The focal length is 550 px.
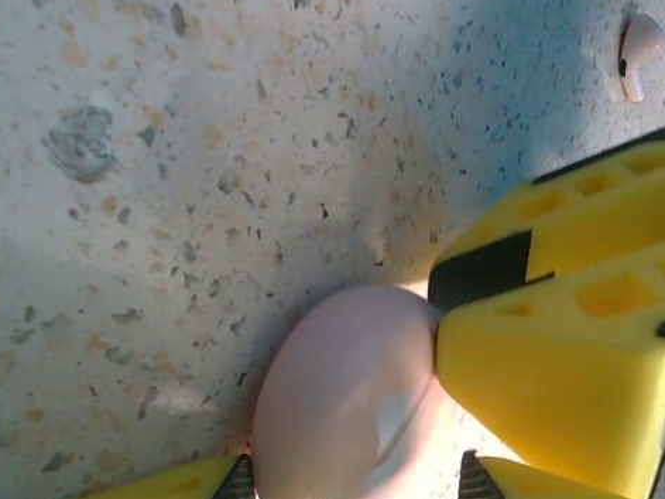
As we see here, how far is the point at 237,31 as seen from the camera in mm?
78

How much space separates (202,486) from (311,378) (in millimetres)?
22

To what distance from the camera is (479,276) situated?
0.112 m

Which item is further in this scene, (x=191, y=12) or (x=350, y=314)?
(x=350, y=314)

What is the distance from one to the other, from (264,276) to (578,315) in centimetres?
4.9

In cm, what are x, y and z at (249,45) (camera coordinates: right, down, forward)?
(-1.2, -2.9, 8.0)

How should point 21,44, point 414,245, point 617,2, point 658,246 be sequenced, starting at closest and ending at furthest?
point 21,44, point 658,246, point 414,245, point 617,2

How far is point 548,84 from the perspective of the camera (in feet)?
0.513

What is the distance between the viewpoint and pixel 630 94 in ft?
0.671

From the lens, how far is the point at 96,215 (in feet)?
0.225

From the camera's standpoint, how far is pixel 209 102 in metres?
0.077

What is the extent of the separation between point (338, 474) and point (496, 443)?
11.9cm

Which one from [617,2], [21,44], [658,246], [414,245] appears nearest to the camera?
[21,44]

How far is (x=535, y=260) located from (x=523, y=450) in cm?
3.9

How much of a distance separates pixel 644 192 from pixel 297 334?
0.072 metres

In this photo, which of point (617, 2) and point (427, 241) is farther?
point (617, 2)

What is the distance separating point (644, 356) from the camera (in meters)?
0.068

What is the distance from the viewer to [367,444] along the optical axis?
8.9 cm

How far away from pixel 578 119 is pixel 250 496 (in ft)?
0.504

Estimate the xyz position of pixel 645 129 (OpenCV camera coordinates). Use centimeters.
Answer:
(13.8, -5.3, 24.0)

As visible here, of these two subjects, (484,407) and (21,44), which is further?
(484,407)

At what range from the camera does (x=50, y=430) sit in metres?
0.069

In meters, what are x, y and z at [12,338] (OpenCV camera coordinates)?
(-0.037, 0.010, 0.064)
